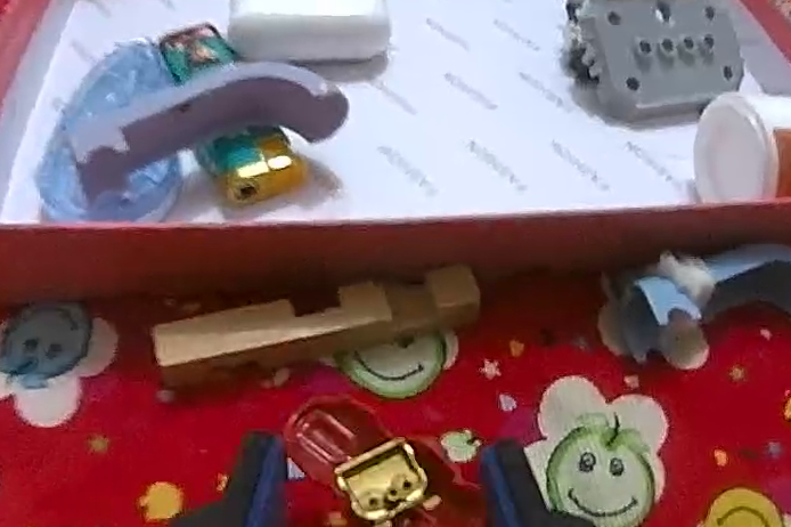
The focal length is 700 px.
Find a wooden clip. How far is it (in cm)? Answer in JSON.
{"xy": [198, 348], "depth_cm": 15.1}
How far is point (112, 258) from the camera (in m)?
0.150
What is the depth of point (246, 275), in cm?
15.9
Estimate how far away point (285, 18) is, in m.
0.212
